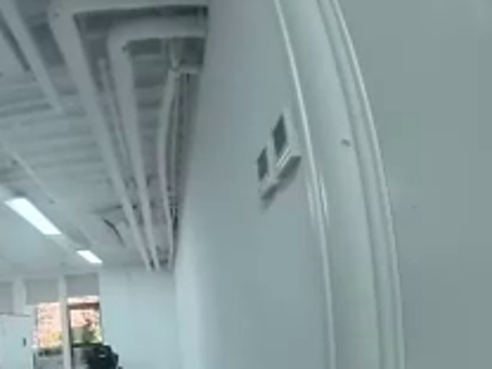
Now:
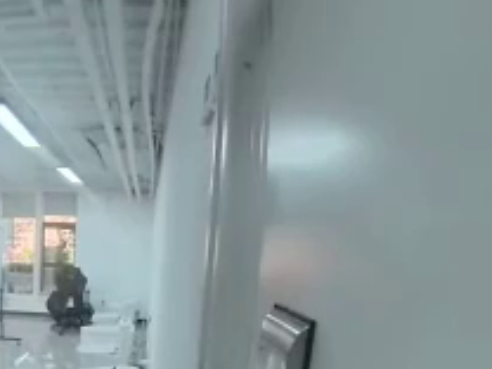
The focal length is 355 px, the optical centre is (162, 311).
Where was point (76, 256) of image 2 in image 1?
[104, 334]
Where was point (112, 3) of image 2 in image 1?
[124, 87]
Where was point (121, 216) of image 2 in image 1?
[142, 289]
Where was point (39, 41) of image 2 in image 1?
[51, 132]
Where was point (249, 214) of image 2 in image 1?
[380, 293]
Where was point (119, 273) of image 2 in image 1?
[148, 345]
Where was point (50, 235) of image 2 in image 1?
[75, 316]
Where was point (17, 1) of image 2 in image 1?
[32, 95]
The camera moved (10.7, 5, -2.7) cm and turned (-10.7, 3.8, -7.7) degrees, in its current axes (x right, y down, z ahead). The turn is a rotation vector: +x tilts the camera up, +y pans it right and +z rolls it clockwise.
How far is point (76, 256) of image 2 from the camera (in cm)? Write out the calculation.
Same point in image 1: (104, 334)
Lens distortion: small
Corrected for the turn = (104, 334) rotated by (10.7, -3.8, 7.7) degrees = (81, 258)
Disparity in x = 81 - 76 = 5 px, too small to triangulate
Depth ≈ 440.5 cm
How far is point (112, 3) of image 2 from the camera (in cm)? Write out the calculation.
Same point in image 1: (124, 87)
Lens distortion: too large to triangulate
Depth ≈ 120.3 cm
